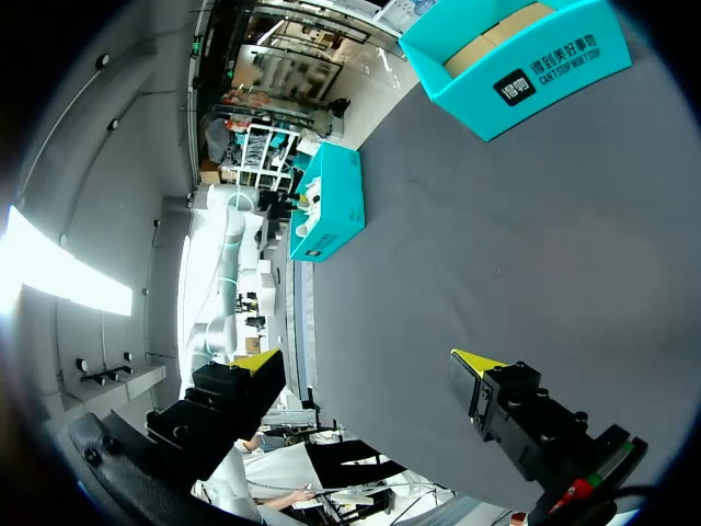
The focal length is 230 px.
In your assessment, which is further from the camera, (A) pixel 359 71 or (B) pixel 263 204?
(A) pixel 359 71

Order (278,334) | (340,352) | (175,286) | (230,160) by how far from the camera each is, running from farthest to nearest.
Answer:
(175,286) → (230,160) → (278,334) → (340,352)

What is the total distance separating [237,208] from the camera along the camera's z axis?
0.707 m

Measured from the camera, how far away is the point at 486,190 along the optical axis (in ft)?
1.065

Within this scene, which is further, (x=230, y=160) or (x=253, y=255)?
(x=253, y=255)

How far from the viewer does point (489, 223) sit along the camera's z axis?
322 mm

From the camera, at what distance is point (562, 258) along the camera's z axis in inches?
8.59

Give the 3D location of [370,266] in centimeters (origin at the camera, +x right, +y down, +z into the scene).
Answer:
(0.8, -0.7, 61.9)

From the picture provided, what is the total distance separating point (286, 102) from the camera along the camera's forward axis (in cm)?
262.9

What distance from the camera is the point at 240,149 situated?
3.046 metres

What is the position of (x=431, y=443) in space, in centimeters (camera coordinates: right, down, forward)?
(13.1, 36.1, 36.6)

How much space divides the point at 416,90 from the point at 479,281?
20.64 inches

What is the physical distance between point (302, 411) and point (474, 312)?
2350mm

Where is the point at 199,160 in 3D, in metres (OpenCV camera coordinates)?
(-3.752, -2.435, 3.691)

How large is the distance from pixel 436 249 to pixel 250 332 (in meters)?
4.651

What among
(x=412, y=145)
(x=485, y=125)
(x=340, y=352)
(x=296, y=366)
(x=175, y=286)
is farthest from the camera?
(x=175, y=286)

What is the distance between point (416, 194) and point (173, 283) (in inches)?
206.13

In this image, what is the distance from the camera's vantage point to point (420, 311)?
0.447 m

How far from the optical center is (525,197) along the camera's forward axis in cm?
26.6

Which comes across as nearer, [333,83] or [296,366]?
[296,366]

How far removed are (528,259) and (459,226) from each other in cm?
14.1

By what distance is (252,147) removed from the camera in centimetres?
303.0

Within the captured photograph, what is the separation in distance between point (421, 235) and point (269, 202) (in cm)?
59.8
